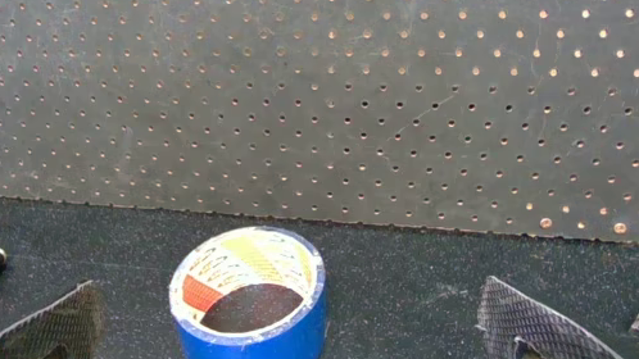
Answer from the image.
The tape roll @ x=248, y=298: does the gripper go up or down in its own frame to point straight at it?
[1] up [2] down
[2] down

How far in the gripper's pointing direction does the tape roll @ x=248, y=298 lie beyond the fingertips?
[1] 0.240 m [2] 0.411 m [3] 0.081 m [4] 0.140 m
[4] 0.140 m

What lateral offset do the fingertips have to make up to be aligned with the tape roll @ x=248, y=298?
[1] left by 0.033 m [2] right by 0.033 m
[1] left by 0.033 m

